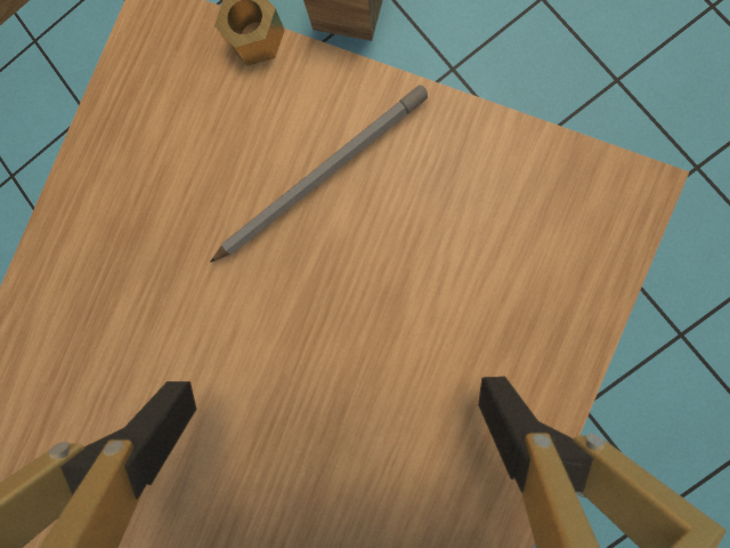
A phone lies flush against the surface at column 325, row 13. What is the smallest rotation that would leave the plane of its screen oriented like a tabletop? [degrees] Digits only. 90
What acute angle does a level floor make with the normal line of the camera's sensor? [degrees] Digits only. 84
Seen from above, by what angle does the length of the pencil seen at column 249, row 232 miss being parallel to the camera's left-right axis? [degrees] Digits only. 38
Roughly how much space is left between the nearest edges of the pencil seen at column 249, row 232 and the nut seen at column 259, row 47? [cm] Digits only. 5.8
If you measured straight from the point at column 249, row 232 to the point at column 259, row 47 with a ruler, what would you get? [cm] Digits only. 8.6
